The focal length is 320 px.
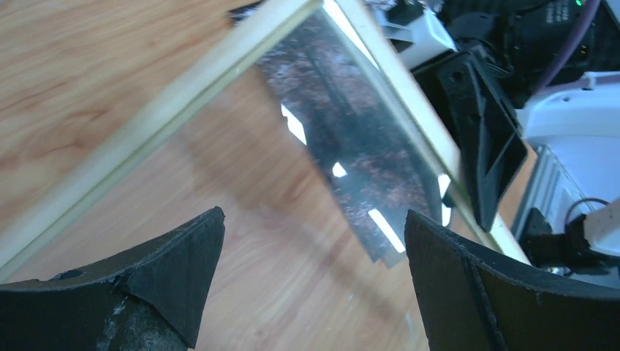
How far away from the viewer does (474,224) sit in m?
0.230

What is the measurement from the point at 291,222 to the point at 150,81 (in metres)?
0.232

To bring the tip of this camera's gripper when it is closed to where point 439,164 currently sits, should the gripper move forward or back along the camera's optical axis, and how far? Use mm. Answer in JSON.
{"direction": "forward", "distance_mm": 81}

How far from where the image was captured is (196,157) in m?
0.360

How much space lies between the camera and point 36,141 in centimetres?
29.2

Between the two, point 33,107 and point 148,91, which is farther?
point 148,91

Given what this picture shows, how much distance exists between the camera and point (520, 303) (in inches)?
2.61

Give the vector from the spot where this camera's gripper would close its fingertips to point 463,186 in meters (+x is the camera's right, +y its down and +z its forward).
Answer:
(0.110, -0.012, 0.081)

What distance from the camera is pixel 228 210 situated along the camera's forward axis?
0.362 meters

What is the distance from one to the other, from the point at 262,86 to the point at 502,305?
1.316ft

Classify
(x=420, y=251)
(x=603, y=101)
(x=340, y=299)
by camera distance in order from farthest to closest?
(x=340, y=299) → (x=603, y=101) → (x=420, y=251)

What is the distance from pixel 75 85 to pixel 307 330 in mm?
364

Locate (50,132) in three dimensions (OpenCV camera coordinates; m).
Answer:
(-0.254, -0.044, 0.299)

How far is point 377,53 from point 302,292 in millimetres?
287

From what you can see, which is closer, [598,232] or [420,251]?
[420,251]

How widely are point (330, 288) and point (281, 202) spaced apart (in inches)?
4.94

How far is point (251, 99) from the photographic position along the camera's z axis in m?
0.413

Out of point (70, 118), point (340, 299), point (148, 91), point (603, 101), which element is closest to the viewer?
point (603, 101)

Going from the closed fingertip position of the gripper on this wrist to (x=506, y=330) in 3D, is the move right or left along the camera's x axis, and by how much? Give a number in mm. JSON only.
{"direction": "right", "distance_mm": 45}

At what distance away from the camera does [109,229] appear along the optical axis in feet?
0.993

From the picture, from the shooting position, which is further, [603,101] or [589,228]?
[589,228]

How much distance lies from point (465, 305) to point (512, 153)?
19.8 centimetres

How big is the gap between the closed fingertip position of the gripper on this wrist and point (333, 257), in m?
0.277

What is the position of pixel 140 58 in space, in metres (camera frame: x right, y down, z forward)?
(-0.200, -0.137, 0.358)

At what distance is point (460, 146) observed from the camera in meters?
0.229

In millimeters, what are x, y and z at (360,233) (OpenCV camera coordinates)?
(62, 76, 438)

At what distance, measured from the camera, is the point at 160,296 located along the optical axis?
0.087 metres
